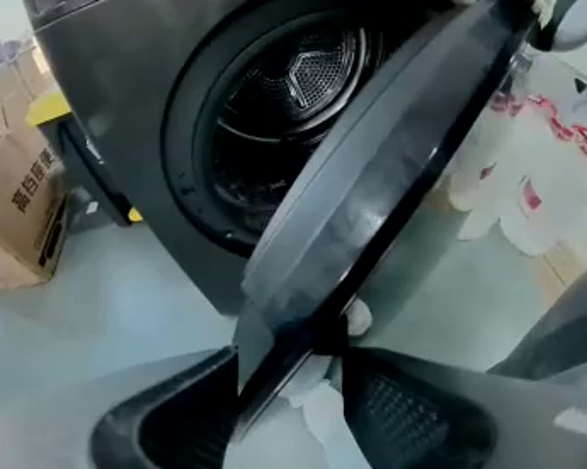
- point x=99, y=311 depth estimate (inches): 28
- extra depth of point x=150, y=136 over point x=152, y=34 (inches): 3
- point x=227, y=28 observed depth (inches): 7
